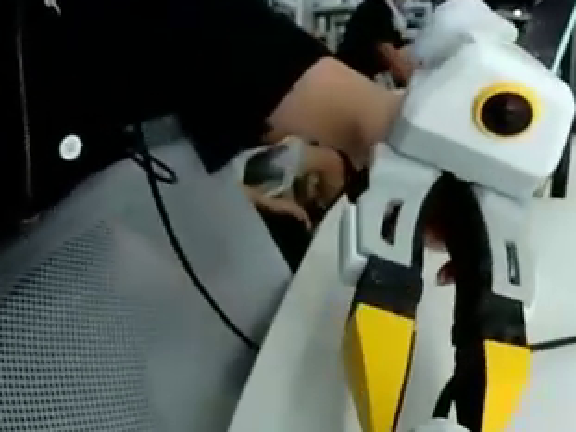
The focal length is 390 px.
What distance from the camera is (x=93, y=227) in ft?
0.81

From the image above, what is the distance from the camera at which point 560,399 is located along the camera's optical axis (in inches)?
7.28

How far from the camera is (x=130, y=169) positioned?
0.29 metres

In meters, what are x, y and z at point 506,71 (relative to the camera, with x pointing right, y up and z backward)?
(0.081, 0.062, -0.132)

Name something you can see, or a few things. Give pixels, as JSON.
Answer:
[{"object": "mesh chair", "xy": [19, 375]}]

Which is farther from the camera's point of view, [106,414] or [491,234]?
[106,414]

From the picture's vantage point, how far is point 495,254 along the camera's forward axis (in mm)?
150

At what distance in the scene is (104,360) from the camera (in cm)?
21.0

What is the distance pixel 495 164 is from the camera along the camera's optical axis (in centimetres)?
15.7

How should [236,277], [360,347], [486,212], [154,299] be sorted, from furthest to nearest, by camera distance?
1. [236,277]
2. [154,299]
3. [486,212]
4. [360,347]

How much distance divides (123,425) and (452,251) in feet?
0.69

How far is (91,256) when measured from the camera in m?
0.24

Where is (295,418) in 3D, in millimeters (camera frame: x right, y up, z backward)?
(-2, -125, -226)

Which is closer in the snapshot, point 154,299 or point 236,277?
point 154,299

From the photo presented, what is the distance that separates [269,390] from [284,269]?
0.556 ft

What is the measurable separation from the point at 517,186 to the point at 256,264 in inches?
10.29

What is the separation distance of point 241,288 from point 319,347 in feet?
0.30

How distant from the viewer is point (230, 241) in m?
0.36
